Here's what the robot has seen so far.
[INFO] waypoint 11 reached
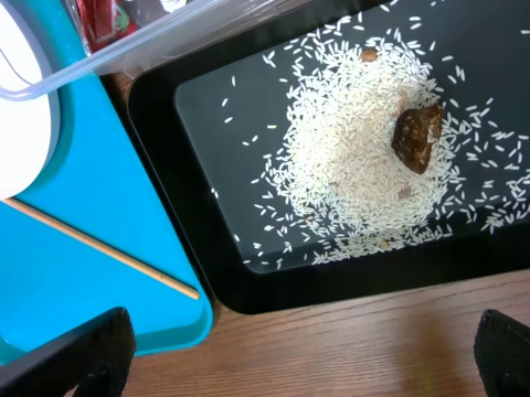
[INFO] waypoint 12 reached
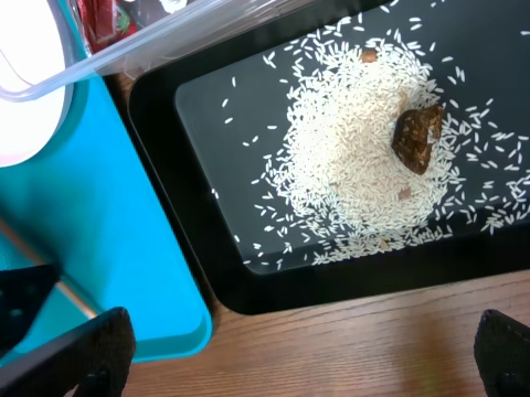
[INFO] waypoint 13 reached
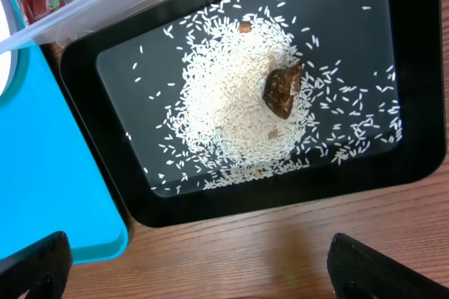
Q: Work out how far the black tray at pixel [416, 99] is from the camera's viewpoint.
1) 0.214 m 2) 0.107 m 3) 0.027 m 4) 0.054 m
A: 1
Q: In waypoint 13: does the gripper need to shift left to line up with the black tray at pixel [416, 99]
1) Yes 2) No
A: 2
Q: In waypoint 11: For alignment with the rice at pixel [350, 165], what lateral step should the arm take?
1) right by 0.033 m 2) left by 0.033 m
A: 1
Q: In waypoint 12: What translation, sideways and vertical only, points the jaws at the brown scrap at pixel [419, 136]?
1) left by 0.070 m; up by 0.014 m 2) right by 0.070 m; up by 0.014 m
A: 2
